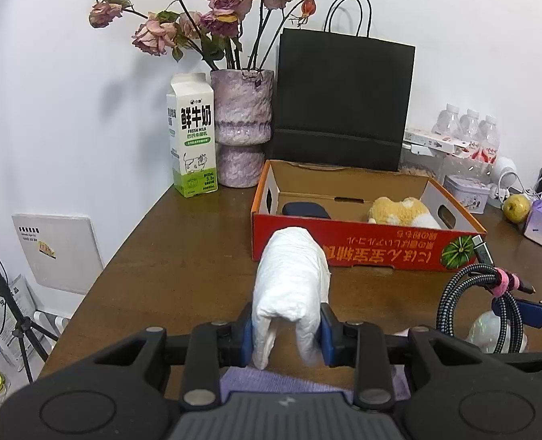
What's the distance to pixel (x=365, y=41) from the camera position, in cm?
45.9
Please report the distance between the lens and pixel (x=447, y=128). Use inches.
22.8
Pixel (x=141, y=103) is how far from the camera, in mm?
639
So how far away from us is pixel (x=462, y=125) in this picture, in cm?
58.5
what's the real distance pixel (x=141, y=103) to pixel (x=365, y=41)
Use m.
0.517
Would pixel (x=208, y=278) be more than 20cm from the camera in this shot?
yes
